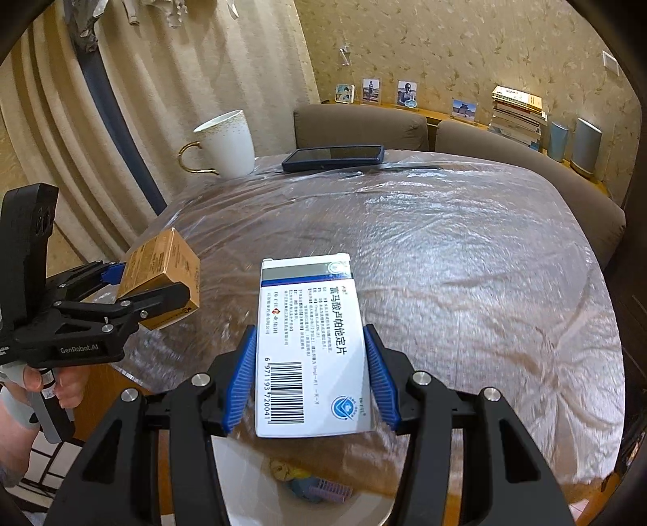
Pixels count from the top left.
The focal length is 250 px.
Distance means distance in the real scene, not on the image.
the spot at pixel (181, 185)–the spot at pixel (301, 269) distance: 140.1 cm.
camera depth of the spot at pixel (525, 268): 17.3 cm.
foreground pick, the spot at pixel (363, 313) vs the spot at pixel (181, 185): The spot at pixel (363, 313).
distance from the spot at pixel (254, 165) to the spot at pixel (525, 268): 45.0 cm.
